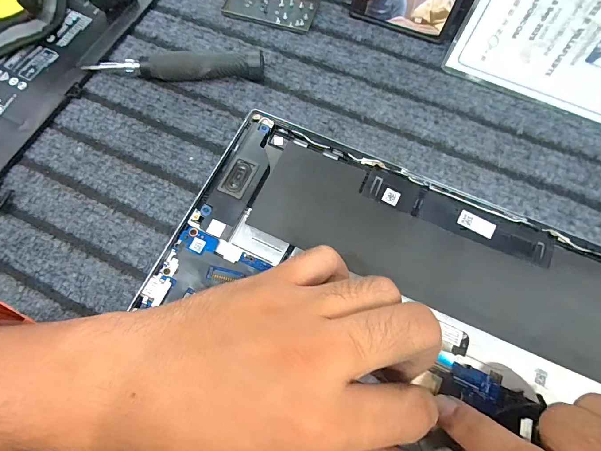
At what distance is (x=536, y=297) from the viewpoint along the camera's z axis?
0.692ft

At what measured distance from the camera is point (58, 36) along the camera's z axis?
10.66 inches

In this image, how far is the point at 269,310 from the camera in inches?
5.38

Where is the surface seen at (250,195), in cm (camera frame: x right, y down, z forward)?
(-3.4, -2.0, 22.2)

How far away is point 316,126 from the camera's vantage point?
25.7cm

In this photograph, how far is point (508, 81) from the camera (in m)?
0.267

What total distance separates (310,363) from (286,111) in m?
0.199

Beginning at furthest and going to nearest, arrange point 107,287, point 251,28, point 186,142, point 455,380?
point 251,28 > point 186,142 > point 107,287 > point 455,380

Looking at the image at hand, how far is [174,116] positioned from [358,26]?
0.174 m

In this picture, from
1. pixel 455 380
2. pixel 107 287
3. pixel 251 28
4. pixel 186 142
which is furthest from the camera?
pixel 251 28

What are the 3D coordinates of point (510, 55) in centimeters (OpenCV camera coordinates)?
(15.6, -12.7, 25.7)

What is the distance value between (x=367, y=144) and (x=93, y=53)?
240 mm

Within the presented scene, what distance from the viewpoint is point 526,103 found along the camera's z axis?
10.45 inches

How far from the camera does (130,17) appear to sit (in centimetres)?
28.2

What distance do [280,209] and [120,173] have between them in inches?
4.96

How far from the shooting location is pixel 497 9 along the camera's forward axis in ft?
0.809

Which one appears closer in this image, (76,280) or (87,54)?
(76,280)

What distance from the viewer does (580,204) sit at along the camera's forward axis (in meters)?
0.241

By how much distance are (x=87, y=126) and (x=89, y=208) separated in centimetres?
7.1

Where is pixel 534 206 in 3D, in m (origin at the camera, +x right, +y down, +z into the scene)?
(0.160, -0.013, 0.239)

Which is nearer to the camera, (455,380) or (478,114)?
(455,380)

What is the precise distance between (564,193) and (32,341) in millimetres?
328
